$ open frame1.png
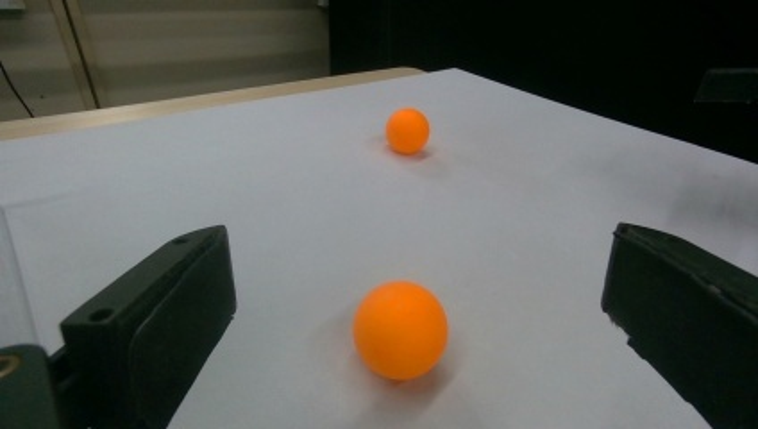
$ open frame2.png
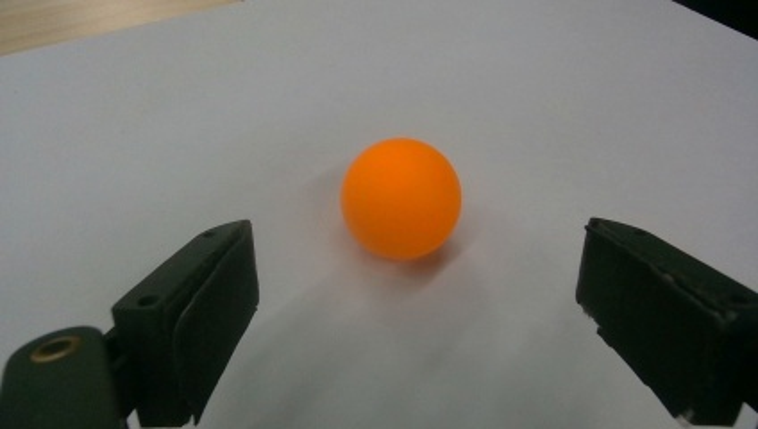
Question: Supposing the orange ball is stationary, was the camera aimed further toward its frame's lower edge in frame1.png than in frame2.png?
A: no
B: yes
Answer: A

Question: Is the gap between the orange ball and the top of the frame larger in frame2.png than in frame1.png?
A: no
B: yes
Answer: A

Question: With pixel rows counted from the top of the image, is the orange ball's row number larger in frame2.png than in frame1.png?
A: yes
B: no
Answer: B

